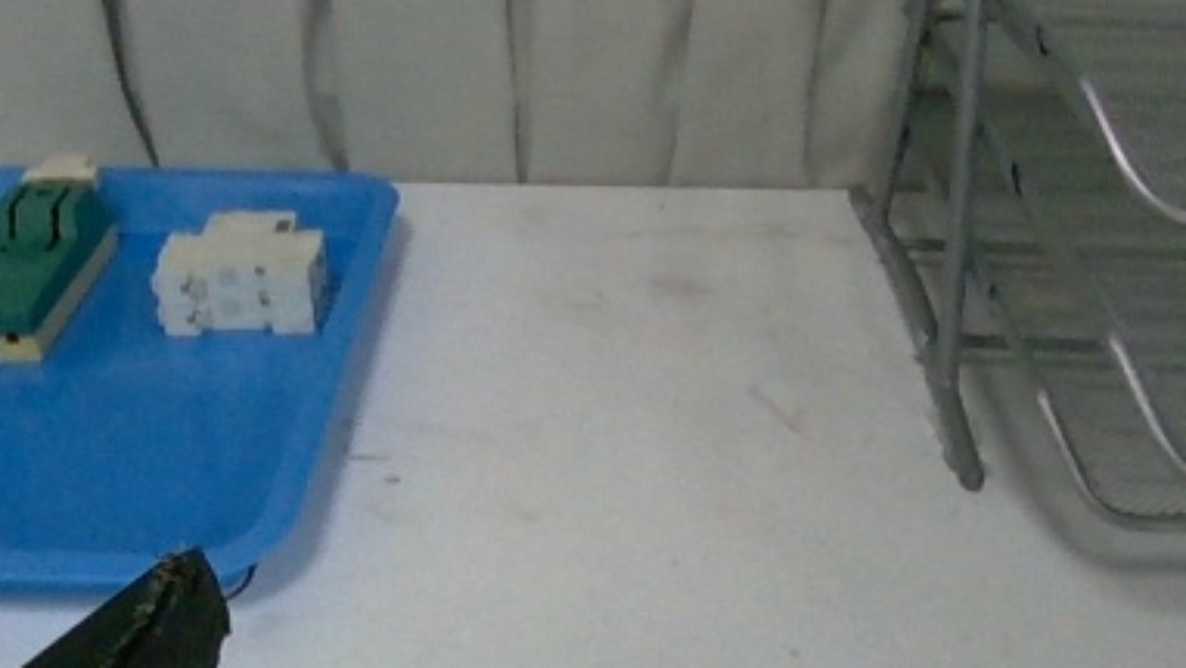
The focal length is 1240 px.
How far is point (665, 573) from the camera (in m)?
0.477
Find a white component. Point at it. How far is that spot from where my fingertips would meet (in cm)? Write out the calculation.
Where the fingertips would meet: at (697, 568), depth ≈ 10.2 cm
White component: at (249, 271), depth ≈ 60.2 cm
Ahead = object depth - fingertip depth = 60.2 - 10.2 = 50.0 cm
Right of the fingertips ≈ -17.4 cm
Down from the fingertips ≈ -3.9 cm
Distance = √(ahead² + right² + down²) = √(50.0² + (-17.4)² + (-3.9)²) = 53.1 cm
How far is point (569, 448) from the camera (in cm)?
54.3
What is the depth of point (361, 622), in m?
0.450
